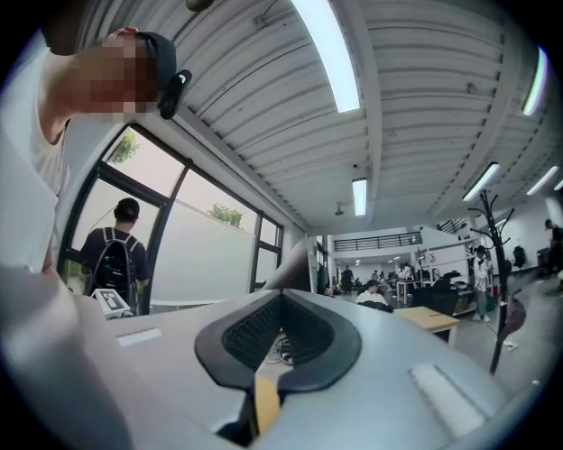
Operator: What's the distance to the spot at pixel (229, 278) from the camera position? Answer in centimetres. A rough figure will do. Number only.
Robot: 208
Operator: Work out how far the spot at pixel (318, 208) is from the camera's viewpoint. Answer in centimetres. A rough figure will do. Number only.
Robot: 330
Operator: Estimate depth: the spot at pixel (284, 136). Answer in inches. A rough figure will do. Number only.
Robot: 62
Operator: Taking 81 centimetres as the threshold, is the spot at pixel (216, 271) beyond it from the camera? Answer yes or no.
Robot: yes
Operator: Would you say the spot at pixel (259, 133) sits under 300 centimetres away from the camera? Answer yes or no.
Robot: yes
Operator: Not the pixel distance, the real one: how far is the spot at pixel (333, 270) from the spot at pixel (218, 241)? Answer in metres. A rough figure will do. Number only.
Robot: 4.88
